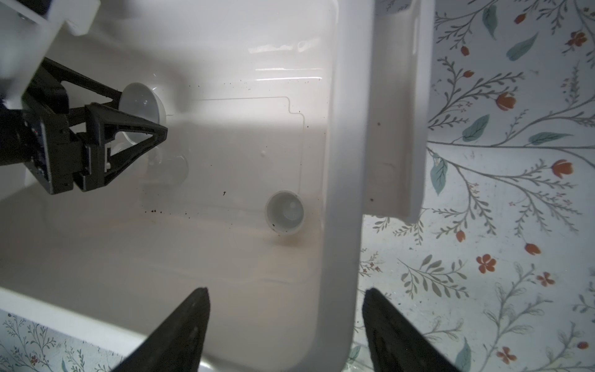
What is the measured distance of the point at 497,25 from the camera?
20.9cm

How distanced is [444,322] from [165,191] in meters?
0.370

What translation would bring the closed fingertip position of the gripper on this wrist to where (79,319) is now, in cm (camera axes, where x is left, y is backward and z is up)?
(10.4, -1.1, -1.5)

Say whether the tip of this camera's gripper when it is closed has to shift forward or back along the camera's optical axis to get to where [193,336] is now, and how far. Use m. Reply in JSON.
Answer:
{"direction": "back", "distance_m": 0.018}

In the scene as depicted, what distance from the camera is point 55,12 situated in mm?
136

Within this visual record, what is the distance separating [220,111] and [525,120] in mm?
331

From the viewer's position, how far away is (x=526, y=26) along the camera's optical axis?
20.3 centimetres

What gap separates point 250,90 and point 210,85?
0.061 metres

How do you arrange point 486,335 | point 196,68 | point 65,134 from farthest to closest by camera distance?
point 196,68
point 486,335
point 65,134

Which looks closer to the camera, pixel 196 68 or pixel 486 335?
pixel 486 335

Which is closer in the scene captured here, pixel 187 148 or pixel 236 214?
pixel 236 214

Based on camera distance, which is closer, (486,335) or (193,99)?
(486,335)

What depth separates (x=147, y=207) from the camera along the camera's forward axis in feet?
1.026

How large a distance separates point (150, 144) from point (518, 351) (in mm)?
405

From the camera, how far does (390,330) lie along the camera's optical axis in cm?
7.6

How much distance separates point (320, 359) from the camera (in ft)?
0.253

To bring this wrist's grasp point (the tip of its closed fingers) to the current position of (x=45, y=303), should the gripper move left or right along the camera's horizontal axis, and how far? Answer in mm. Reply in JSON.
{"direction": "left", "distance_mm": 131}

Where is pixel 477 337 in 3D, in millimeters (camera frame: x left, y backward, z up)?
(-185, -202, -142)

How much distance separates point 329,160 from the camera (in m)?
0.078

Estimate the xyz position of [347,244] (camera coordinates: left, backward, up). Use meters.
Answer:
(-0.022, -0.076, -0.022)

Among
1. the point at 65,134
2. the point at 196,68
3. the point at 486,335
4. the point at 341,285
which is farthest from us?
the point at 196,68

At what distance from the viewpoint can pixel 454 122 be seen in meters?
0.216

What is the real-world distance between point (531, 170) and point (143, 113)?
402mm

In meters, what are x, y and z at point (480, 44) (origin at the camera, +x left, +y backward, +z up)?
(-0.198, -0.213, 0.131)

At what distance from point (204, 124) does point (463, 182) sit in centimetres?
31.4

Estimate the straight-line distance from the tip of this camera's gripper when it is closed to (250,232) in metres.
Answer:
0.179

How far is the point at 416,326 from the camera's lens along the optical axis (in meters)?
0.216
